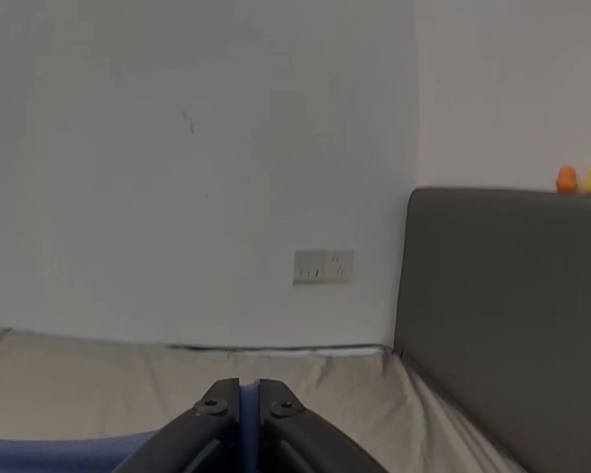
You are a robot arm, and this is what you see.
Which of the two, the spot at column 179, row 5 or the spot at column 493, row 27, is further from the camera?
The spot at column 179, row 5
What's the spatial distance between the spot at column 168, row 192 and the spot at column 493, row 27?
94.6 cm
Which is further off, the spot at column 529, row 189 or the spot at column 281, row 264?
The spot at column 281, row 264
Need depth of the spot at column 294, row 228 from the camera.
94.1 cm
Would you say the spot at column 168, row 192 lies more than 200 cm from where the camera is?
No
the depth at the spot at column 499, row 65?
68.6 cm
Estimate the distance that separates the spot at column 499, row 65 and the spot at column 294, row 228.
67.9 cm
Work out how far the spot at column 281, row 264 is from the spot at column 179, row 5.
79.9 cm
